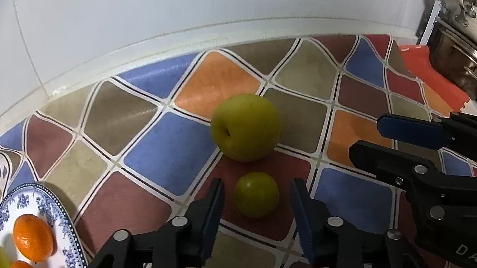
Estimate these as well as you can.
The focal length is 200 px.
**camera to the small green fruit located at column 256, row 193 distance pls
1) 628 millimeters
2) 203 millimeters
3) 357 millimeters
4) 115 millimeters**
4

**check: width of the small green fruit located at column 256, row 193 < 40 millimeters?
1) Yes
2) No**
1

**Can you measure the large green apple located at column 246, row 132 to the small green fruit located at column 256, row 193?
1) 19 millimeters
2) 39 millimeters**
2

